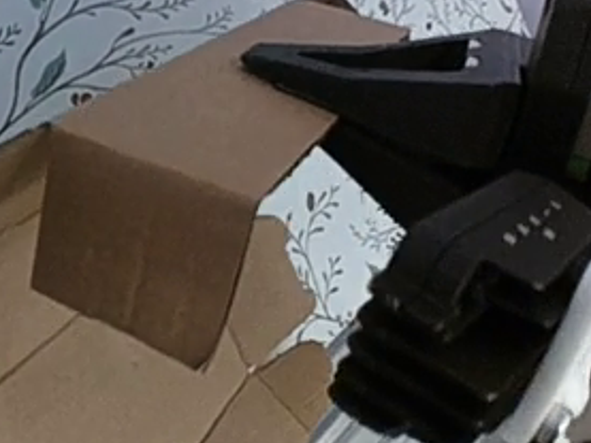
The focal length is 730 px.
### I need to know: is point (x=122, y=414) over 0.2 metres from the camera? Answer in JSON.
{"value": true}

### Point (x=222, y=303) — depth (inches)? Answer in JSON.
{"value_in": 5.4}

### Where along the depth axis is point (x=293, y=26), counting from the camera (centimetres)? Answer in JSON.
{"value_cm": 23.4}

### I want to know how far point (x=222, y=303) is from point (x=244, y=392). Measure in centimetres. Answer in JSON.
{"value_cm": 21.4}

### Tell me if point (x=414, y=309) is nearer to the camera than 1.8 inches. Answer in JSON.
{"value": false}

